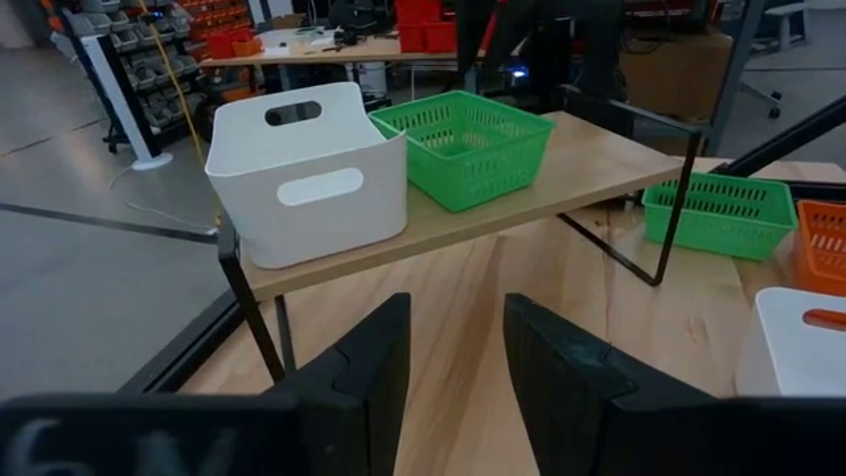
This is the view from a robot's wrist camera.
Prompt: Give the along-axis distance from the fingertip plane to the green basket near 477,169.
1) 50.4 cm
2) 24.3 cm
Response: 2) 24.3 cm

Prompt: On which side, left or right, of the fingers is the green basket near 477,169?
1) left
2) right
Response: 2) right

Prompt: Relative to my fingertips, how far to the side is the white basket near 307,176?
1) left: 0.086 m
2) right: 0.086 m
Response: 1) left: 0.086 m

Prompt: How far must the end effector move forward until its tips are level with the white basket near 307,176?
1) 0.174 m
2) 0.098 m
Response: 1) 0.174 m

